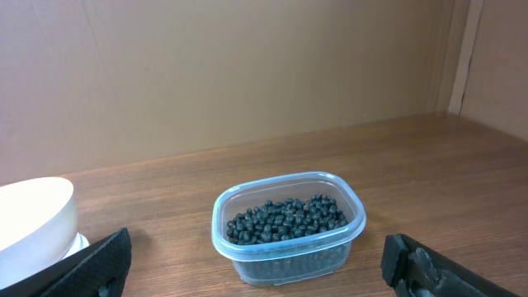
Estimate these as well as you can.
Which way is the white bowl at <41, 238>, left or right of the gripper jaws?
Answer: left
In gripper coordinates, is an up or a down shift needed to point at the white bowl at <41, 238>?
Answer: down
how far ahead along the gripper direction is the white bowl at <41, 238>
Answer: approximately 5.3 in
